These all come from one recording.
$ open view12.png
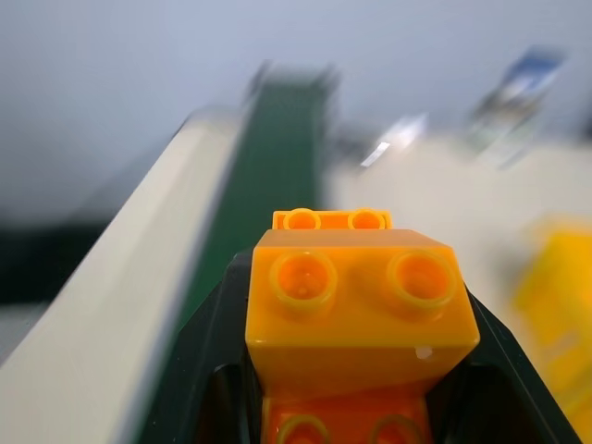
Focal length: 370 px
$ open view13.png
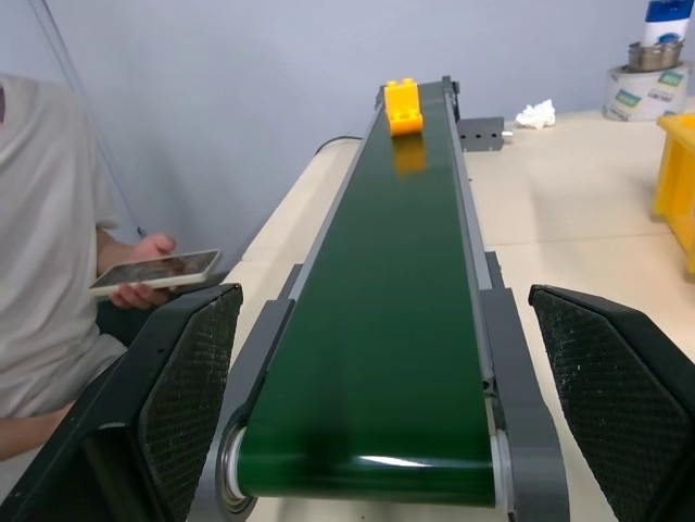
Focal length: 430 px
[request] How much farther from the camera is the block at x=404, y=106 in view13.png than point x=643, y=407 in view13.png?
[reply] about 35.9 centimeters
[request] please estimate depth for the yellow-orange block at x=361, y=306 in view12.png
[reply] about 5.9 centimeters
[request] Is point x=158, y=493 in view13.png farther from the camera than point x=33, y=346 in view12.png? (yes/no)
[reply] no
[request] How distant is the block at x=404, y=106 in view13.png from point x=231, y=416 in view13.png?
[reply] about 36.1 centimeters
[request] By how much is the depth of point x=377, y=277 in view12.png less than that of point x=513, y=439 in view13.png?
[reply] 5.3 centimeters
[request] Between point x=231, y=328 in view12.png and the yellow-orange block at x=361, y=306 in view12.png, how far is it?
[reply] about 2.2 centimeters
